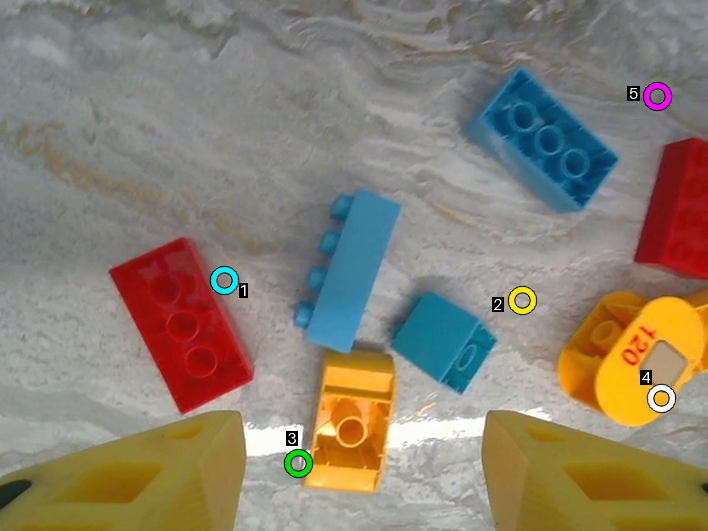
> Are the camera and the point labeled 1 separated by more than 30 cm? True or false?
false
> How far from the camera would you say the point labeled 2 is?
23.3 cm
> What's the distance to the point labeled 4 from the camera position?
21.1 cm
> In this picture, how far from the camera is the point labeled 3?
21.9 cm
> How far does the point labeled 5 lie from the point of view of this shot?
24.0 cm
